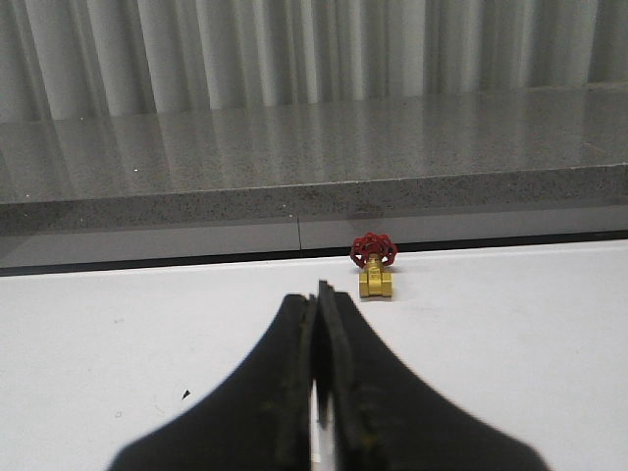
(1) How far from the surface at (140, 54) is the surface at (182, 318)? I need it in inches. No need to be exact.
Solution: 31 inches
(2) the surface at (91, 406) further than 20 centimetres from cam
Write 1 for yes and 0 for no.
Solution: 1
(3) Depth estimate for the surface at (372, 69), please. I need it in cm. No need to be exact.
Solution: 104 centimetres
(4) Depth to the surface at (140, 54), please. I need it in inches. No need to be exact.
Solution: 42 inches
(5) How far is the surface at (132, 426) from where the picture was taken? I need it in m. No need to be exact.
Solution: 0.36 metres
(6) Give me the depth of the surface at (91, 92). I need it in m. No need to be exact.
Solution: 1.12 metres
